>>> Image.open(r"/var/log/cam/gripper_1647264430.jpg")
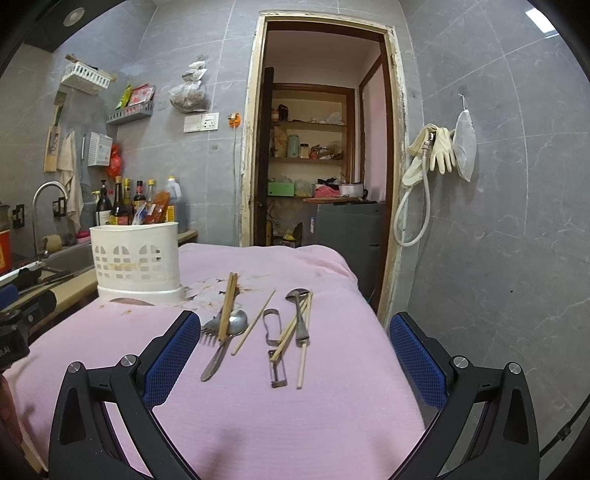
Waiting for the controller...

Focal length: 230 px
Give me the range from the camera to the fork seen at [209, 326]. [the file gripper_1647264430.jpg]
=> 278 millimetres
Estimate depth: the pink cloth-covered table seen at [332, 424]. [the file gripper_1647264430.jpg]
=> 142 millimetres
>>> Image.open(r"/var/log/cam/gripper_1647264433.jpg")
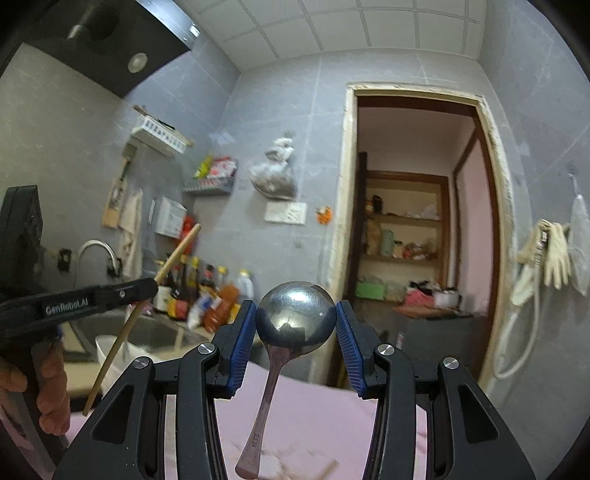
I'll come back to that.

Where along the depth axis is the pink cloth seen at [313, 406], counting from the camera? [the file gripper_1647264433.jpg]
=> 374 millimetres
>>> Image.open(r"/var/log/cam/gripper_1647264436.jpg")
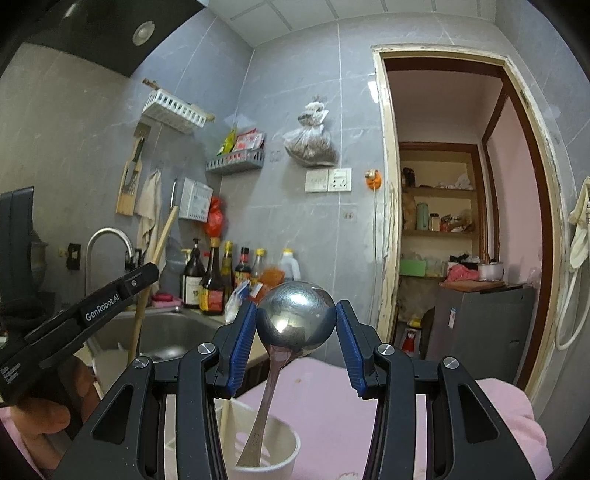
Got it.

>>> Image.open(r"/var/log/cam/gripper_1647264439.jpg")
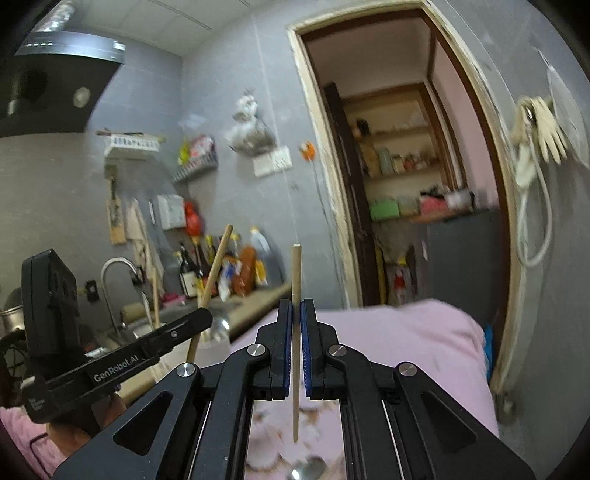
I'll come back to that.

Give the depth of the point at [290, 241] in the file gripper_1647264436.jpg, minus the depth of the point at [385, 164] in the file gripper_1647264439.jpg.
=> -1008 millimetres
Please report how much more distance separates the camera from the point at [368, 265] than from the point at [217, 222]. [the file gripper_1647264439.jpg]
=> 341 millimetres
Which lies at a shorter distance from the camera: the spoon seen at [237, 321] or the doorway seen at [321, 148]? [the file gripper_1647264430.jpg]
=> the spoon
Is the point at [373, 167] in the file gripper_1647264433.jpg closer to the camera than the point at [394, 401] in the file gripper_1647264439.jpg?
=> no
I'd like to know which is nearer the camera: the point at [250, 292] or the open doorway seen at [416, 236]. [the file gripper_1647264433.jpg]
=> the point at [250, 292]
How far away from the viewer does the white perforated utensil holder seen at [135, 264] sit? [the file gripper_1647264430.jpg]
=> 298 millimetres
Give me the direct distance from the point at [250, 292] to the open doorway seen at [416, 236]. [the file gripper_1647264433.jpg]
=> 1746 millimetres
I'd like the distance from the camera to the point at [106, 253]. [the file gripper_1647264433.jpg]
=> 674 millimetres
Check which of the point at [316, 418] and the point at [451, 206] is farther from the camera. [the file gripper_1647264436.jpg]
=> the point at [451, 206]
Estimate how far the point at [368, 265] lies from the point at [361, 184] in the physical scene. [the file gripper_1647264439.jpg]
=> 597 millimetres
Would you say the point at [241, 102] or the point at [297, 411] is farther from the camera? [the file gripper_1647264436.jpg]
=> the point at [241, 102]
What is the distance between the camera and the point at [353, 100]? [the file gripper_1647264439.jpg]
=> 1774 millimetres
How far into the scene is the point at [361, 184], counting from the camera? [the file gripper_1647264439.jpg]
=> 1570 millimetres
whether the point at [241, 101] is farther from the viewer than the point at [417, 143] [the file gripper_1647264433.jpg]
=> no
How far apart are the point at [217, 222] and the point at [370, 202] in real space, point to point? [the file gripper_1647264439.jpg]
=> 1448 millimetres
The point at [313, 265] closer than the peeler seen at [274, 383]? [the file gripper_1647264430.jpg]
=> no
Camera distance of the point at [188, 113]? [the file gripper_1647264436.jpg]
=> 676 millimetres
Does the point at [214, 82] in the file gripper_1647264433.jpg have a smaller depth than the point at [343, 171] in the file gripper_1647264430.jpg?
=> yes
